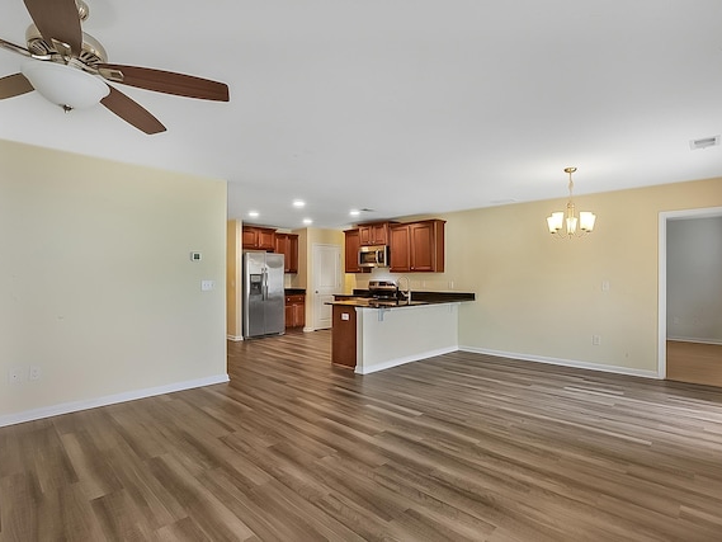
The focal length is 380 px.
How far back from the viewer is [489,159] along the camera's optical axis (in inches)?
146

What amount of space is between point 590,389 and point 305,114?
4189 mm

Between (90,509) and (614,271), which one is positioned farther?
(614,271)

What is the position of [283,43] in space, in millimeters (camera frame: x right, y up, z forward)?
(-383, 1127, 1912)

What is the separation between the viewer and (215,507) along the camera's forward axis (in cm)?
216

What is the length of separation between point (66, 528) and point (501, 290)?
5.68 metres

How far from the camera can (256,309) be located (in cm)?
781

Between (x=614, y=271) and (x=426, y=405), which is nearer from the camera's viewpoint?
(x=426, y=405)

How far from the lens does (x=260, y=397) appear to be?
4067 millimetres

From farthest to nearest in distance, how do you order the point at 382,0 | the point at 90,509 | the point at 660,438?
the point at 660,438 → the point at 90,509 → the point at 382,0

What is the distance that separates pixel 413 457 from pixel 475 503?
0.62m

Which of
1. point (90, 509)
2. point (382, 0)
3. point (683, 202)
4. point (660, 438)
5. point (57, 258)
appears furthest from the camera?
point (683, 202)

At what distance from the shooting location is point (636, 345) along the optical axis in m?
4.86

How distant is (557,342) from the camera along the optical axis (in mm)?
5533

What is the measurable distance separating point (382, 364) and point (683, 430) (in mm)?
3241

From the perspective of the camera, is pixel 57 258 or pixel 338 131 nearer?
pixel 338 131

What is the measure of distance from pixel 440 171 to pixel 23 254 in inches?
159

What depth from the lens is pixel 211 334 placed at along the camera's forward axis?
4640mm

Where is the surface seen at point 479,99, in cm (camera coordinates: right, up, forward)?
(76, 110, 246)

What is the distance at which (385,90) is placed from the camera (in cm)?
237

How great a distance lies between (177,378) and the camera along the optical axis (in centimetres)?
437

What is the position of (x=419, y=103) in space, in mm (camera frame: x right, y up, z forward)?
(387, 1108, 2532)

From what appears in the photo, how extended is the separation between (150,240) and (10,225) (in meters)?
1.10
